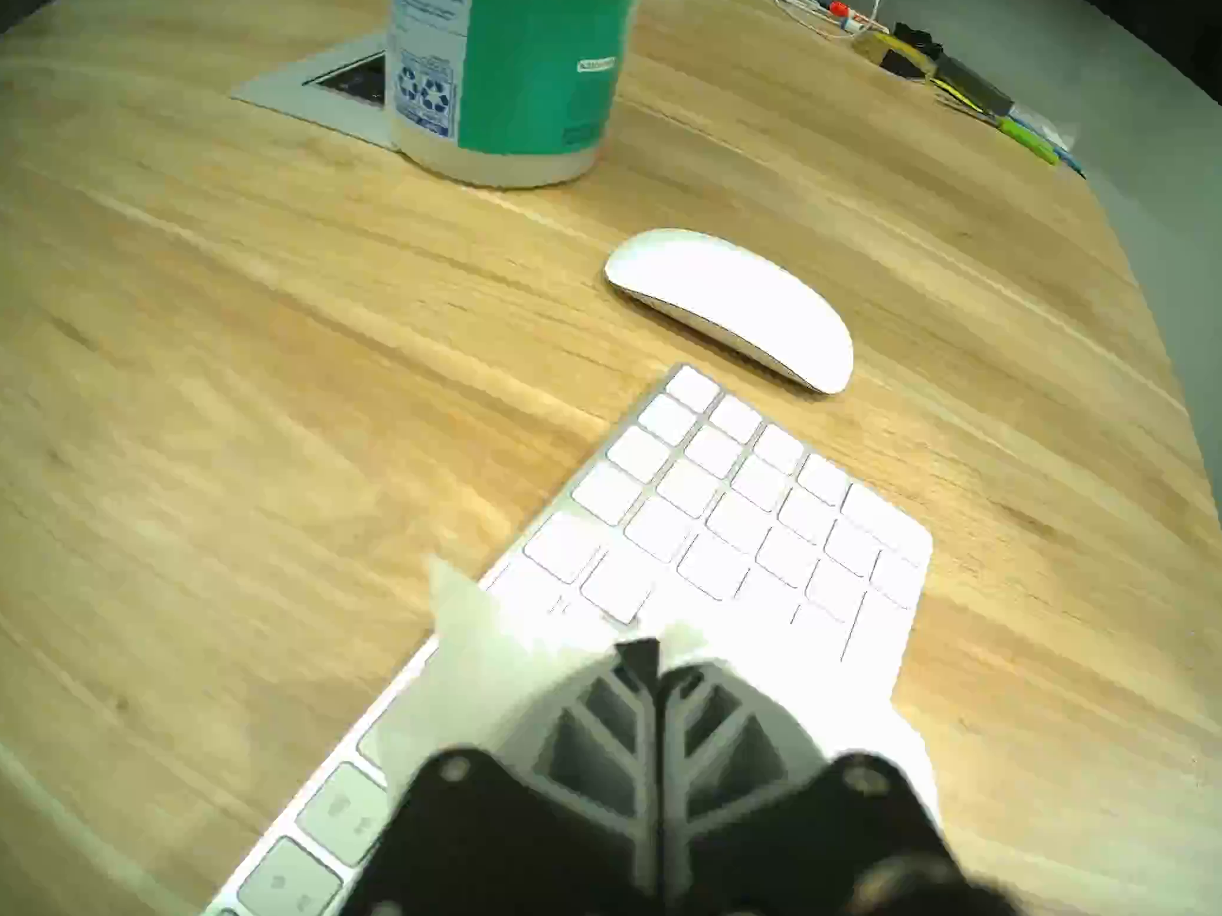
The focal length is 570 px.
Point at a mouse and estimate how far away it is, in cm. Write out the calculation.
Pixel: (725, 303)
Edge pixels: (625, 241), (853, 359)
Size in pixels = √((853 − 625)² + (359 − 241)²) = 257 px
Real size ≈ 11.0 cm
Distance = focal length × real size / size in pixels = 570 × 11.0 / 257 = 24.4 cm
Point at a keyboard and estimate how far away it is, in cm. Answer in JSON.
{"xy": [735, 524], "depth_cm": 17.9}
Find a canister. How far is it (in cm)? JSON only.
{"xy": [513, 52], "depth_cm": 20.1}
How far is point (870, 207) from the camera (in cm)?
36.0
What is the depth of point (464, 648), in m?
0.129
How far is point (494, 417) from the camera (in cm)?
18.4
